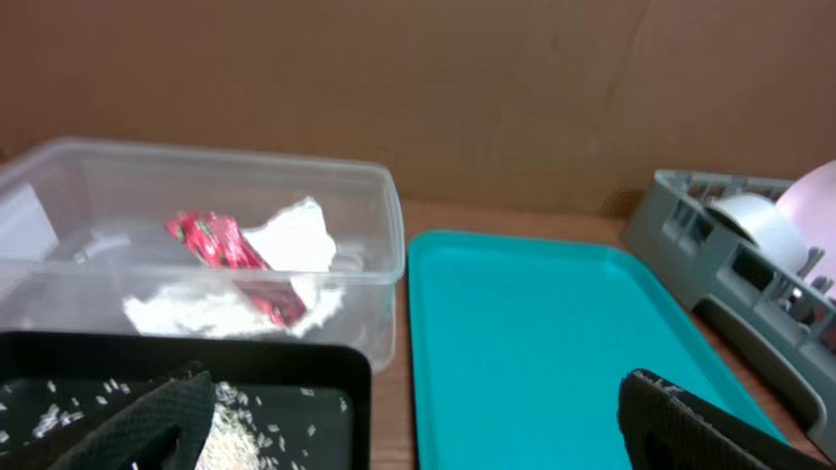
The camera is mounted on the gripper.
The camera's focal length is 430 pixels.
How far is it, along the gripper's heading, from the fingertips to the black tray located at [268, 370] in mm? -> Along where the gripper points, the separation between its tips and the black tray located at [268, 370] is 177 millimetres.
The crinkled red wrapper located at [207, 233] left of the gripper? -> yes
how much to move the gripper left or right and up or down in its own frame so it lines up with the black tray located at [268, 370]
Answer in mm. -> To line the gripper up with the black tray located at [268, 370] in its own frame, it should move 116 millimetres to the left and 165 millimetres down.
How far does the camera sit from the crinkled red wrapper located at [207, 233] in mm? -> Looking through the camera, the crinkled red wrapper located at [207, 233] is about 365 millimetres away.
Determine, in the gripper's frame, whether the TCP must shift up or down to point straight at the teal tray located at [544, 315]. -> To aim directly at the teal tray located at [544, 315], the end effector must shift, in its own frame, down.
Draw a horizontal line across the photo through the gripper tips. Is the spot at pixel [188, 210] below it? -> No.
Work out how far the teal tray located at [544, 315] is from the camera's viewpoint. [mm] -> The estimated depth of the teal tray located at [544, 315] from the camera is 446 millimetres.
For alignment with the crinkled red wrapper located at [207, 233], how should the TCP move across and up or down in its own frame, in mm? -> The in-plane displacement from the gripper axis to the crinkled red wrapper located at [207, 233] amounts to 183 millimetres to the left and 86 millimetres down.
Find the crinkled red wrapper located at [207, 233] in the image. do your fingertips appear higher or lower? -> The fingertips are lower in the image.
